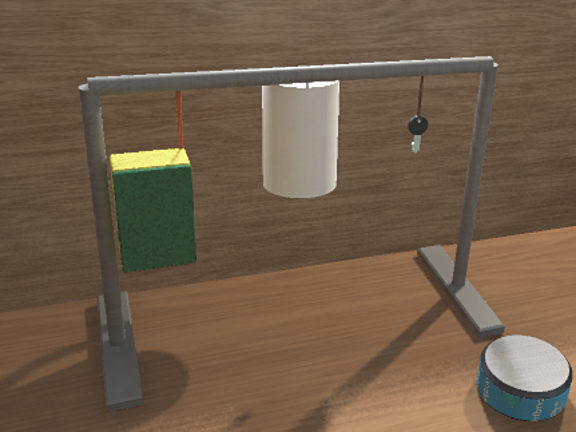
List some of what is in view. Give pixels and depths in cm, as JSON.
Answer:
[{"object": "can", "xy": [524, 377], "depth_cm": 66.2}]

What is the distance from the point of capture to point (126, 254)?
2.159 ft

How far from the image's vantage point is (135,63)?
0.893 metres

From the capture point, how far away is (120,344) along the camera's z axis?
740 mm

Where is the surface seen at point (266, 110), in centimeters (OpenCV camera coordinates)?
(-1.9, -9.6, 69.1)

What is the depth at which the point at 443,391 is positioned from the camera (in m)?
0.699

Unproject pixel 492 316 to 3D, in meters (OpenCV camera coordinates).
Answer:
(0.213, 0.105, 0.775)

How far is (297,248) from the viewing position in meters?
1.081

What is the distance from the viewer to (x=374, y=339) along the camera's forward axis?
764mm

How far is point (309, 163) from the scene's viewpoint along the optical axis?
0.694m

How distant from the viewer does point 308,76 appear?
2.133 feet
